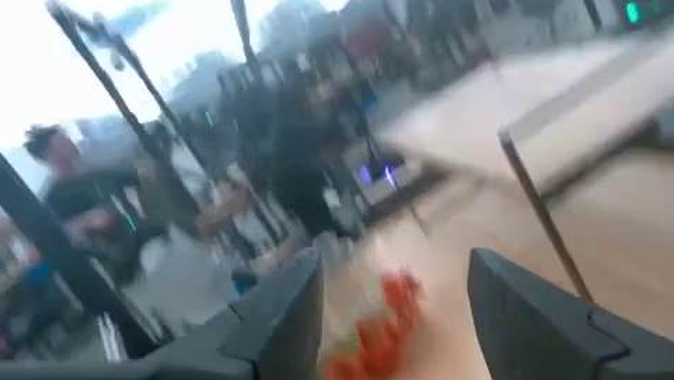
Tell me the distance from the viewpoint to the point at column 648, row 215.
Options: 0.220 m | 0.122 m | 0.716 m | 0.397 m
Answer: 0.397 m
Which is the far one, the point at column 450, row 153 or the point at column 666, row 101?
Options: the point at column 450, row 153 | the point at column 666, row 101
Answer: the point at column 450, row 153
What distance separates the point at column 673, row 328 from the camera?
Options: 0.175 m | 0.285 m
Answer: 0.285 m
How far into the scene is the point at column 290, row 376, counting from the camera?
Options: 0.034 m | 0.151 m | 0.072 m
Answer: 0.072 m
What's the camera depth reading for the point at column 182, row 260?
Options: 0.905 m | 1.342 m | 0.610 m | 1.992 m
Answer: 0.610 m
So how far away from us is the point at column 523, row 93 in this picture?
Options: 0.259 m | 0.166 m | 0.405 m
Answer: 0.405 m
